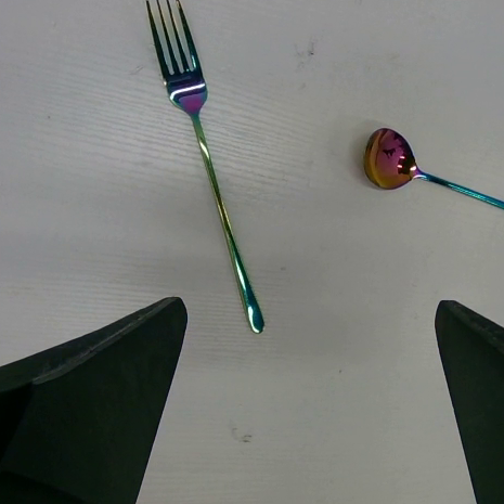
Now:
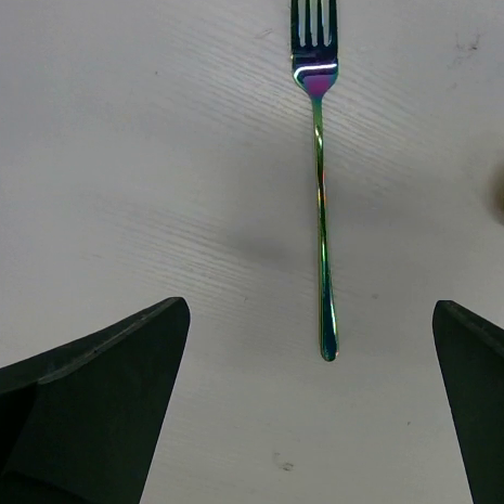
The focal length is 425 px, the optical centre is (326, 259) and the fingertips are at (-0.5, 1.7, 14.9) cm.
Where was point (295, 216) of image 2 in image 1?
[200, 216]
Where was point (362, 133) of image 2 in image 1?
[239, 136]
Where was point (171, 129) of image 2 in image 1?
[72, 162]
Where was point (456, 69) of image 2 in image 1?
[302, 72]
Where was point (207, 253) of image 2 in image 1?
[130, 263]
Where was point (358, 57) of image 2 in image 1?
[220, 76]
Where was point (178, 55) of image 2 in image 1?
[64, 99]
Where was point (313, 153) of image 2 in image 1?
[202, 160]
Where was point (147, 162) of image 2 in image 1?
[56, 194]
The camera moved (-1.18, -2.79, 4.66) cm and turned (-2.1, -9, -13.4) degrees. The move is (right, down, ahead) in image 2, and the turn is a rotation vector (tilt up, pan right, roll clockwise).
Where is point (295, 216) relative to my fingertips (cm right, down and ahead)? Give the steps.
Same point in image 1: (200, 216)
Lens distortion: small
Corrected for the turn = (200, 216) rotated by (2.1, 9, 13.4) degrees = (284, 182)
Parallax in y = 182 - 216 = -34 px
Pixels from centre = 182 - 259 = -77 px
Depth = (focal length * move down - pixels from centre * move ahead) / parallax = (425 * (-2.79) - (-77) * 4.66) / (-34) = (-1185.75 - (-358.82)) / (-34) = -826.93 / (-34) = 24.3 cm
Right of the camera = (x - centre x) * depth / focal length = (295 - 326) * 24.3 / 425 = -1.8 cm
Down from the camera = (y - centre y) * depth / focal length = (216 - 259) * 24.3 / 425 = -2.5 cm
From the fingertips = (right, down, depth) - fingertips = (-1.8, -2.5, 24.3) - (-0.5, 1.7, 14.9) = (-1.3, -4.2, 9.4) cm
Between the fingers? no
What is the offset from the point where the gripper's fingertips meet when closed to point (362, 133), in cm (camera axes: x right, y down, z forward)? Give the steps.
Same point in image 1: (239, 136)
Lens distortion: small
Corrected for the turn = (239, 136) rotated by (2.1, 9, 13.4) degrees = (338, 112)
Parallax in x = 338 - 362 = -24 px
Pixels from centre = 338 - 326 = 12 px
Depth = (focal length * move right - pixels from centre * move ahead) / parallax = (425 * (-1.18) - 12 * 4.66) / (-24) = (-501.5 - 55.92) / (-24) = -557.42 / (-24) = 23.2 cm
Right of the camera = (x - centre x) * depth / focal length = (362 - 326) * 23.2 / 425 = 2.0 cm
Down from the camera = (y - centre y) * depth / focal length = (133 - 259) * 23.2 / 425 = -6.9 cm
From the fingertips = (right, down, depth) - fingertips = (2.0, -6.9, 23.2) - (-0.5, 1.7, 14.9) = (2.5, -8.6, 8.3) cm
Between the fingers? no
